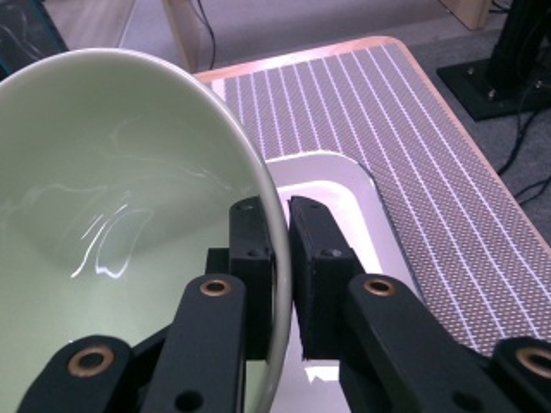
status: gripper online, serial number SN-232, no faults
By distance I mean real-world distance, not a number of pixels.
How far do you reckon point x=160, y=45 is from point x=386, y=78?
approx. 1.80 m
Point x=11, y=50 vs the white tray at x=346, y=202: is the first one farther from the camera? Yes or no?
yes
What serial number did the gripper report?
The gripper reported serial number SN-232.
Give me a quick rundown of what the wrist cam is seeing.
The black gripper fingers are closed on either side of the rim of a pale green, glossy bowl. A white tray sits behind it on a surface with a woven, striped covering. There's carpet, some cables and a black metal base in the background.
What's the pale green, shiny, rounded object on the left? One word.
Bowl
